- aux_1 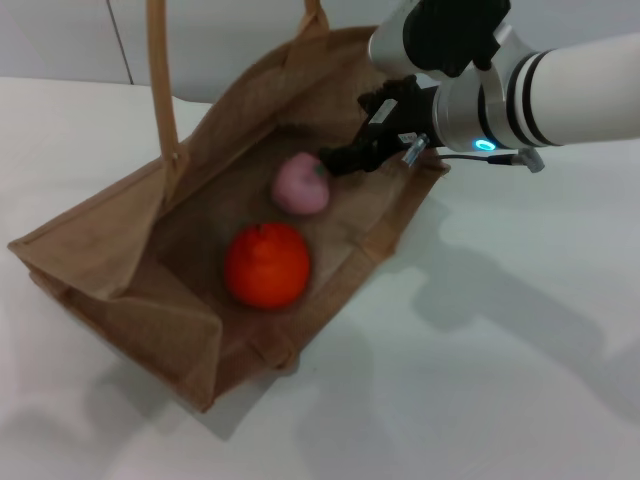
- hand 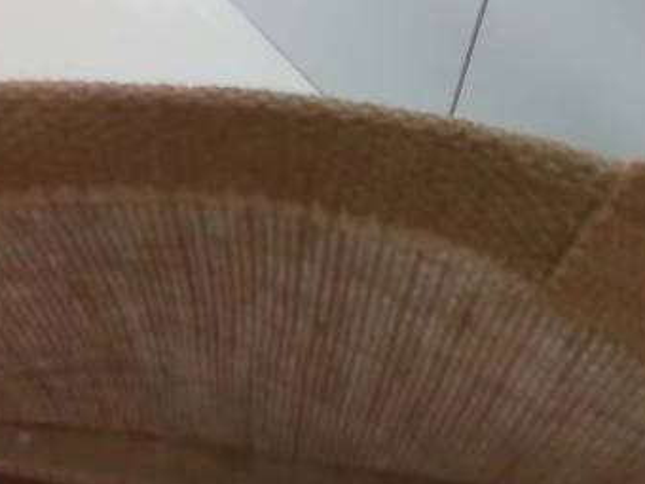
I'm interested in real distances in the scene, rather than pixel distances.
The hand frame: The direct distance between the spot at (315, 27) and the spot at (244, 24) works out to 6.3 cm.
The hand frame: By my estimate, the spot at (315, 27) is 55.8 cm from the camera.
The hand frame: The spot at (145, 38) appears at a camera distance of 57.0 cm.
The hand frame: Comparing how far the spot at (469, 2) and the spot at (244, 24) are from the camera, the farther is the spot at (244, 24).
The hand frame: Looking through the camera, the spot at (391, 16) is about 50.6 cm away.
